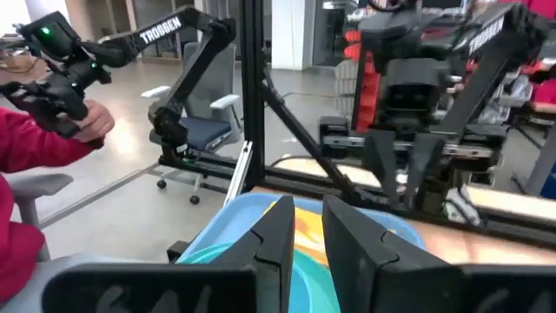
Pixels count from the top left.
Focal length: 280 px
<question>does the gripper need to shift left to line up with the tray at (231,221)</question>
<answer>yep</answer>
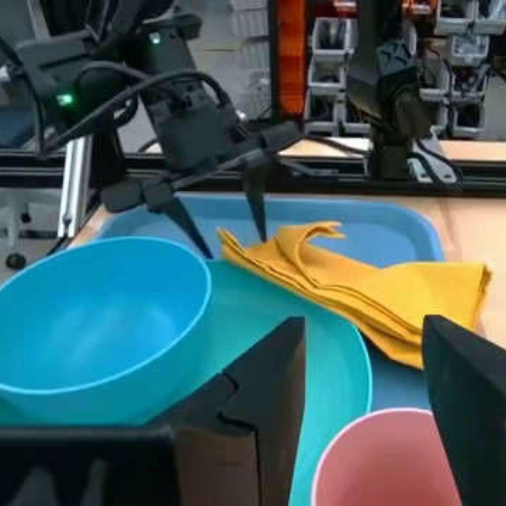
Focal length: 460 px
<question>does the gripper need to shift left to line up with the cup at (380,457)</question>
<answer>nope</answer>
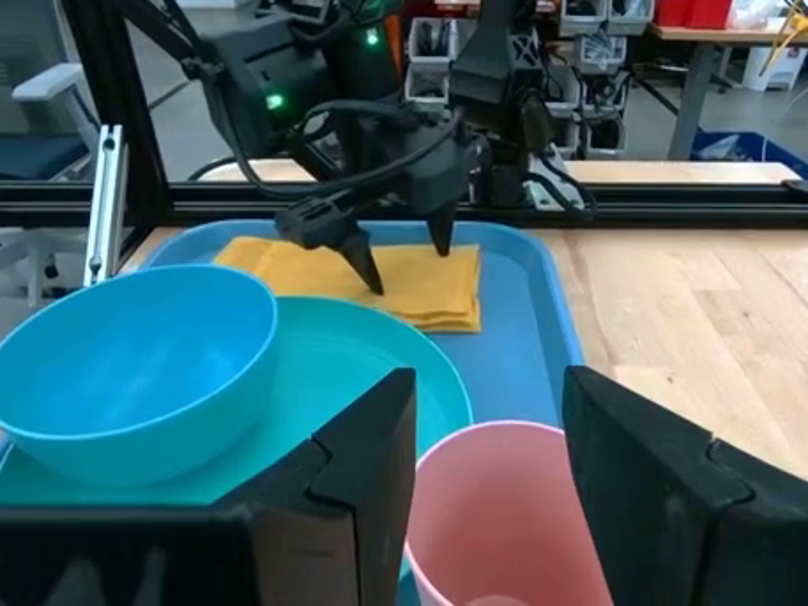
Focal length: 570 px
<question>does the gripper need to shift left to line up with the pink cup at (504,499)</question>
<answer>nope</answer>
